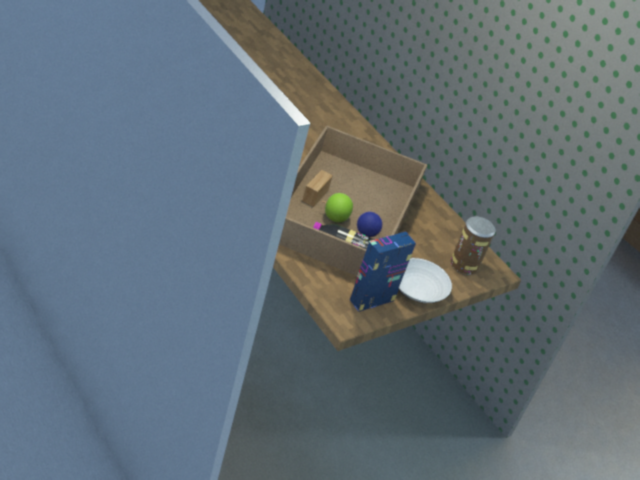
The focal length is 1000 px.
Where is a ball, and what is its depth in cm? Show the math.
Pixel: (369, 224)
Opposite edges: (357, 225), (382, 225)
Span in pixels = 382 - 357 = 25 px
Physical span ≈ 5.4 cm
Depth = focal length * physical span / span in pixels = 1000 * 5.4 / 25 = 216.0 cm
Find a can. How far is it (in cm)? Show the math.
Pixel: (472, 245)
Opposite edges: (461, 273), (484, 218)
Span in pixels = sqrt((484 - 461)^2 + (273 - 218)^2) = 60 px
Physical span ≈ 13.4 cm
Depth = focal length * physical span / span in pixels = 1000 * 13.4 / 60 = 223.3 cm
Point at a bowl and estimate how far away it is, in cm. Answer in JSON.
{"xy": [425, 281], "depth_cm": 217.2}
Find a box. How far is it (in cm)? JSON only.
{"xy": [382, 271], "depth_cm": 200.4}
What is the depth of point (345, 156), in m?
2.434
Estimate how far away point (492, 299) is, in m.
2.784
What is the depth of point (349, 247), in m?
2.103
